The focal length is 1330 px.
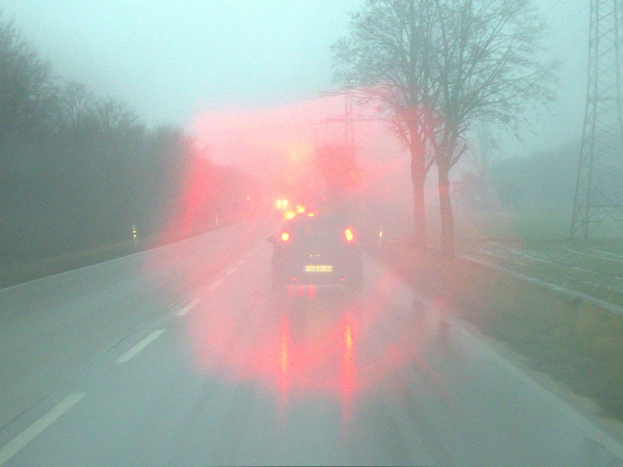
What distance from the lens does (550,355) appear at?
1436 centimetres

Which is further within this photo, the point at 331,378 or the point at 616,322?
the point at 331,378

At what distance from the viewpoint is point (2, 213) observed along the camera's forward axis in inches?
1769

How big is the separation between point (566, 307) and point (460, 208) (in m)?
26.6

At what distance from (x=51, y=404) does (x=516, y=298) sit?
35.8 feet

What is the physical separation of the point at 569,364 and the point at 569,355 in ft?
1.77

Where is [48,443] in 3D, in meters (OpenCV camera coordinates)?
(-1.74, 1.38, 8.82)

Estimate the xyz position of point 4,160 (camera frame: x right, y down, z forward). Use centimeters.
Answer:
(-1077, -253, 4686)

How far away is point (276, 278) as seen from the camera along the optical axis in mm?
23022

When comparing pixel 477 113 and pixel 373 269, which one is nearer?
pixel 373 269

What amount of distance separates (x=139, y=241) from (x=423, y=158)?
1404 cm

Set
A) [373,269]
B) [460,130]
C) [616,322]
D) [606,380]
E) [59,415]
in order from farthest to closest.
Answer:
[460,130] → [373,269] → [616,322] → [606,380] → [59,415]

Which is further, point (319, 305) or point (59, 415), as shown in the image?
point (319, 305)

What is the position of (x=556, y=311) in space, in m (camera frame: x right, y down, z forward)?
(3.16, 1.00, 17.19)

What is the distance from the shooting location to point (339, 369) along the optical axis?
23.1 meters

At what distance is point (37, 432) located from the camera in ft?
29.6

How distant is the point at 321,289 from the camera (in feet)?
75.5

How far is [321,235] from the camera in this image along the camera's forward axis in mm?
23071

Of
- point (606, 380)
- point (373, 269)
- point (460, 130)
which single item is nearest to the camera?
point (606, 380)

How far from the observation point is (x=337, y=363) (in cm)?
2315

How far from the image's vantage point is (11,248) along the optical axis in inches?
1797

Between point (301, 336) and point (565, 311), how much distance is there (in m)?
6.88

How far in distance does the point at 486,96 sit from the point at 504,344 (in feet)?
92.8
